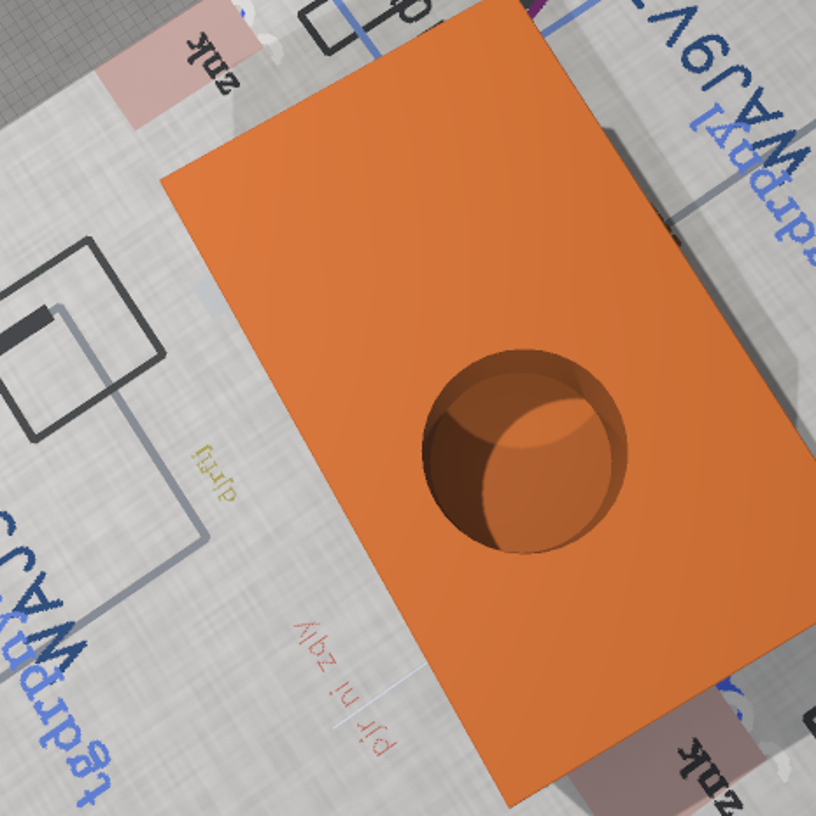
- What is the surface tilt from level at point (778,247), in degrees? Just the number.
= 0
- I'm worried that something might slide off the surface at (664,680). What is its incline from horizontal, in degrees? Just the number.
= 0
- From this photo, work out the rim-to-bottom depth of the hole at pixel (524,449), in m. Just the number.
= 0.033
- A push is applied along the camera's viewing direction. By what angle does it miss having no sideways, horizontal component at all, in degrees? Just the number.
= 10
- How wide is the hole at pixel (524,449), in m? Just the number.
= 0.055
